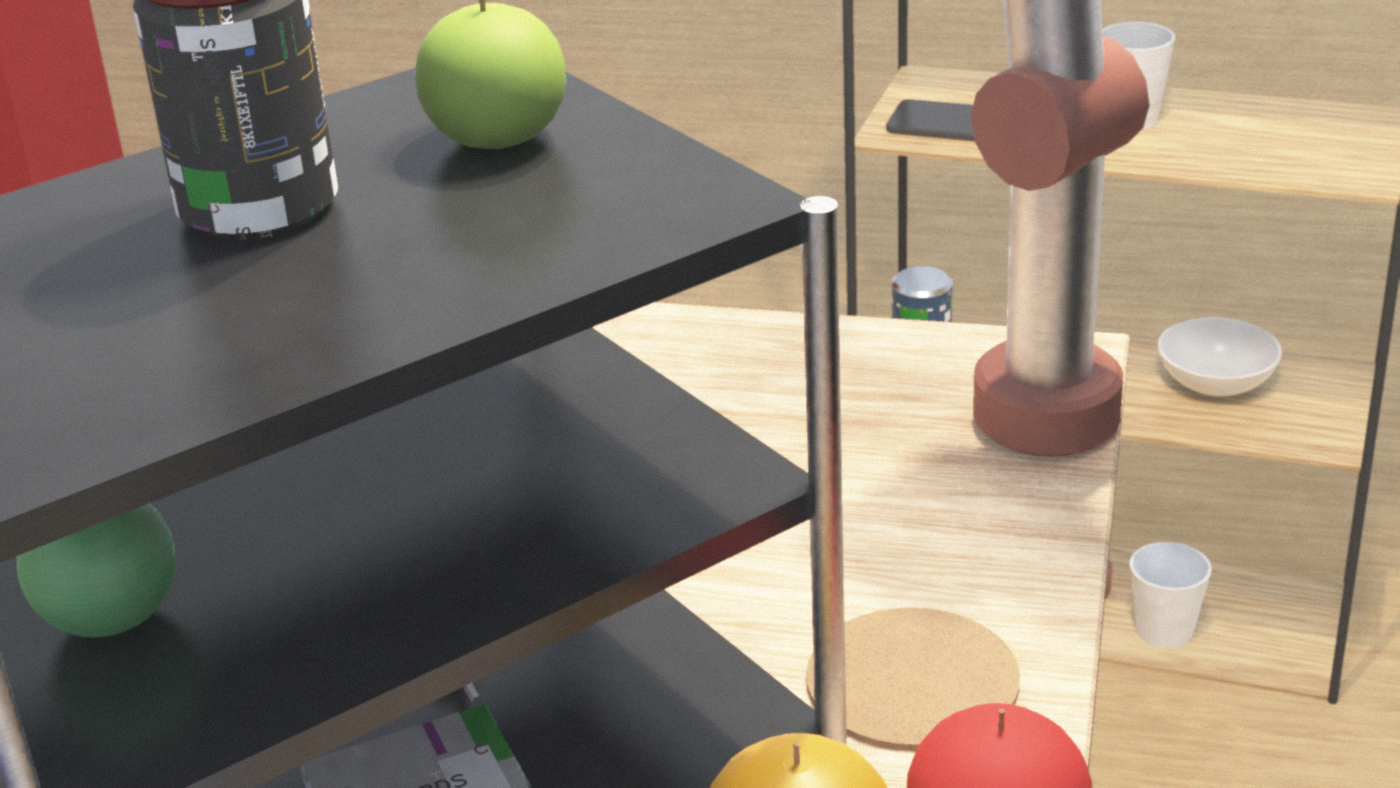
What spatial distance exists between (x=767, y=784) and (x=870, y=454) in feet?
1.174

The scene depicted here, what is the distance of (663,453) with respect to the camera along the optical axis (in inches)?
34.84

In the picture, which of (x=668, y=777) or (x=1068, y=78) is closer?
(x=668, y=777)

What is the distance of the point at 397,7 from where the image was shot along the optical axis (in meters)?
4.216

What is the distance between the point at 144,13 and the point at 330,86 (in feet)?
10.492

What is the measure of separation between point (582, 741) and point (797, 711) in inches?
3.91

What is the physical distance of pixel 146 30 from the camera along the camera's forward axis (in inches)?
29.46

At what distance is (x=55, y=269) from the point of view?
776 mm

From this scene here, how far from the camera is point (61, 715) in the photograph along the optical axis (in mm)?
755

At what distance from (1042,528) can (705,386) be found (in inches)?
9.33

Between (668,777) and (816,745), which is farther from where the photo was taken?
(668,777)

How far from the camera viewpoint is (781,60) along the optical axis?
387.0 centimetres

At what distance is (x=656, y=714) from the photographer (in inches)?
36.93

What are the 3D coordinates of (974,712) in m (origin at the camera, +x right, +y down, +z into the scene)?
(0.114, 0.132, 0.846)

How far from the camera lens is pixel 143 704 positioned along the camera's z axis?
758mm

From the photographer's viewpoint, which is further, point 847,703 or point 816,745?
point 847,703

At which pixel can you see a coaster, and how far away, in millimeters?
[918, 673], 969 millimeters

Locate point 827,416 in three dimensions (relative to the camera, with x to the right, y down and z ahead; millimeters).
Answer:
(52, 9, 832)
